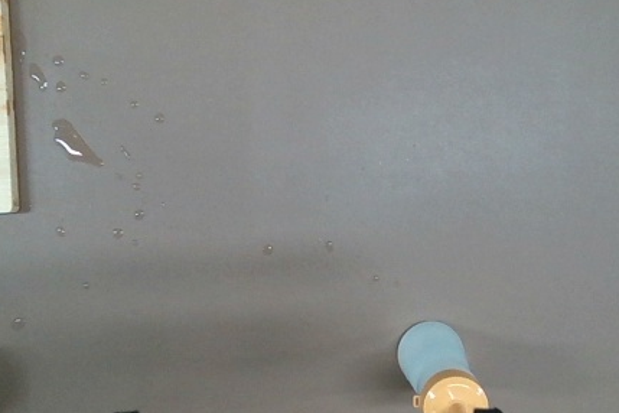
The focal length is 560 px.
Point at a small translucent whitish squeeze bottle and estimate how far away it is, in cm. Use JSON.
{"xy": [432, 351], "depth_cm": 52.6}
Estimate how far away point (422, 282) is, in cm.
60.3
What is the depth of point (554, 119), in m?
0.593
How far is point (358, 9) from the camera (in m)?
0.591
